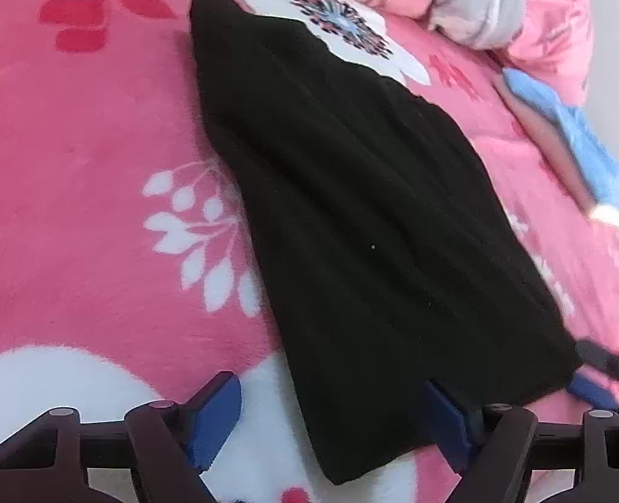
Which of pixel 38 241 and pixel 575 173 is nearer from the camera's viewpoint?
pixel 38 241

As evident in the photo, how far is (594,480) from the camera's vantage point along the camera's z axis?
5.9cm

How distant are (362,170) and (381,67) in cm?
24.4

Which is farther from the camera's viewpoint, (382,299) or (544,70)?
(544,70)

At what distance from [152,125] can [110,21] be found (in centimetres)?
10.4

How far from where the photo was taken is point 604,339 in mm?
360

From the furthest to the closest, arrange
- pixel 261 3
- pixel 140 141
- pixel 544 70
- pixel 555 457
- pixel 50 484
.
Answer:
1. pixel 544 70
2. pixel 261 3
3. pixel 140 141
4. pixel 555 457
5. pixel 50 484

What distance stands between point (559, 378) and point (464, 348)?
0.328 ft

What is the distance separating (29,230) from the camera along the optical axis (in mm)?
144

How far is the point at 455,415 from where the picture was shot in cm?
10.9

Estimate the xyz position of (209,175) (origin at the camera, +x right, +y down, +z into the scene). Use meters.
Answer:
(-0.047, -0.036, 0.211)

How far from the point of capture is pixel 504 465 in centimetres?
7.1

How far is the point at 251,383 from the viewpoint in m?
0.156

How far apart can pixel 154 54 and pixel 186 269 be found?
0.153 metres

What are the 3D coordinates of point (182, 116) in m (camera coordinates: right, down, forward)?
(-0.066, -0.071, 0.226)

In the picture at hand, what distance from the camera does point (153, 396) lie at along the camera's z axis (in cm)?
13.5

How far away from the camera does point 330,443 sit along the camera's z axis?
15.1 cm
